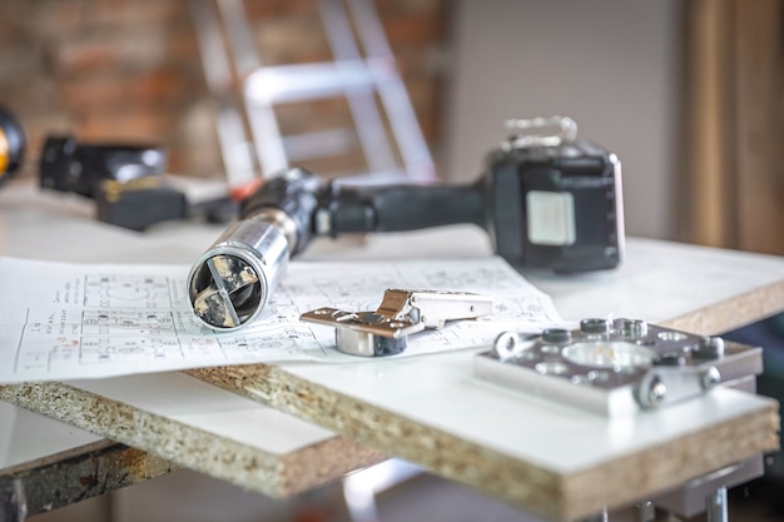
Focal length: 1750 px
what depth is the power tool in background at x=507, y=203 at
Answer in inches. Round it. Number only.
41
